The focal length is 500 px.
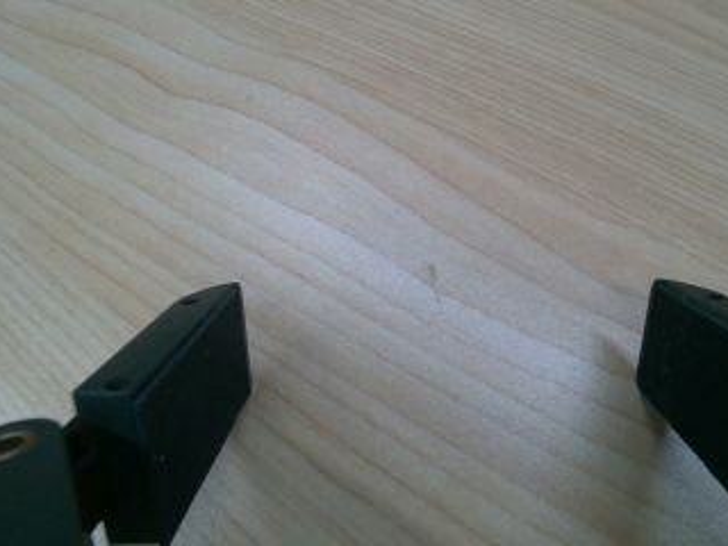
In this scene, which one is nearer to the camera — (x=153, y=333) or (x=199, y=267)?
(x=153, y=333)

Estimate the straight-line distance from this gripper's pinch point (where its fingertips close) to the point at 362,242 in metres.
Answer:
0.023

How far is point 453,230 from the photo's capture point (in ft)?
0.387

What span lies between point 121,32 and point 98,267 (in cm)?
8.7

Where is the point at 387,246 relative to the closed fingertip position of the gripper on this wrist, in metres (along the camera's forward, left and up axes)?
(0.006, 0.011, 0.013)

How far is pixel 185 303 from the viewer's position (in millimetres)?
79

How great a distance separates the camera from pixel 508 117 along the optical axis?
0.135 meters

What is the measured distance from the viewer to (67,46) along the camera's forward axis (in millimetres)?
159

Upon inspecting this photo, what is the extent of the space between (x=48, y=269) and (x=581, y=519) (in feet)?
0.411

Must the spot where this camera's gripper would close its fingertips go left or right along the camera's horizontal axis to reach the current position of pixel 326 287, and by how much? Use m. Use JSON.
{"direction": "left", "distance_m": 0.025}

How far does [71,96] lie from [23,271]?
58mm

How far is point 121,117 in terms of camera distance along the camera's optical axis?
0.143 meters

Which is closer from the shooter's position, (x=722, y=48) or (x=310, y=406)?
(x=310, y=406)

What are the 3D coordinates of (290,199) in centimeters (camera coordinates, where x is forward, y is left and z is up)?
(12.6, 1.8, 1.9)

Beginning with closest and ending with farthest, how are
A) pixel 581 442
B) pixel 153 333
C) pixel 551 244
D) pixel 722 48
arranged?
pixel 153 333
pixel 581 442
pixel 551 244
pixel 722 48

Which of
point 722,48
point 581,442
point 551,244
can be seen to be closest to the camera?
point 581,442

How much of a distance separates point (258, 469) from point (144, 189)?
3.02 inches

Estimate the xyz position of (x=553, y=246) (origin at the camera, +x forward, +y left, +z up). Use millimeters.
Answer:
(114, -45, 6)

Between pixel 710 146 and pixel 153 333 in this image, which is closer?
pixel 153 333

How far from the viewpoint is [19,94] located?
0.149 metres

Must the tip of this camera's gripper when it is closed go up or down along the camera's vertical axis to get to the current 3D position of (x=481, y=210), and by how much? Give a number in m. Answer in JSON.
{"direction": "up", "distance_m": 0.022}

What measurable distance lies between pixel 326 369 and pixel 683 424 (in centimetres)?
6.5

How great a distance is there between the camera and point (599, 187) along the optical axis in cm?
12.2

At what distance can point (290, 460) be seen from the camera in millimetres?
95

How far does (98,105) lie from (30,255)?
50 millimetres

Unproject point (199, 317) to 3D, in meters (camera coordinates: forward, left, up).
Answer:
(0.075, 0.024, -0.007)

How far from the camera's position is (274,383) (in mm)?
103
